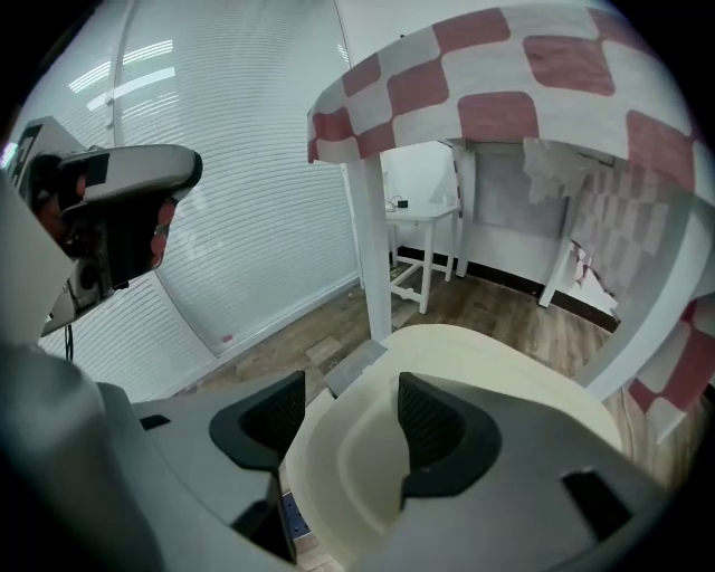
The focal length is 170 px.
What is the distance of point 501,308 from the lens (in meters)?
0.717

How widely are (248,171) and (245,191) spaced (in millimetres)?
83

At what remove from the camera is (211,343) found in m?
0.633

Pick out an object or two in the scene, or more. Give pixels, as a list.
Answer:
- lid [482, 362]

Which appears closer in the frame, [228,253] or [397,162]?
[228,253]

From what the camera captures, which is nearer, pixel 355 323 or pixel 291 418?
pixel 291 418

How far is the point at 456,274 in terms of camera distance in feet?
3.336

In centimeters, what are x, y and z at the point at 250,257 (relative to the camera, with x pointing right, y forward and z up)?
(-45.4, 65.4, 14.1)

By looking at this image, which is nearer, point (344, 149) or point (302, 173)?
point (344, 149)

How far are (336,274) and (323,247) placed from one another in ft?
0.631

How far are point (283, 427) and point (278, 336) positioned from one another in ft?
2.743

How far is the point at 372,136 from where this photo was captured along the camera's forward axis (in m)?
0.207

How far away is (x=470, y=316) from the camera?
727mm

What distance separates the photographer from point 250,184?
21.50 inches

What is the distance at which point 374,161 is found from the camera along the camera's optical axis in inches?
10.45

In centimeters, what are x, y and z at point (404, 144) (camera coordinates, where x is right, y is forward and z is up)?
(6.7, 18.1, 19.7)

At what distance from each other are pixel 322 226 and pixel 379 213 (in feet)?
1.891

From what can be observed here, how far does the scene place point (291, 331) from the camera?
824 mm
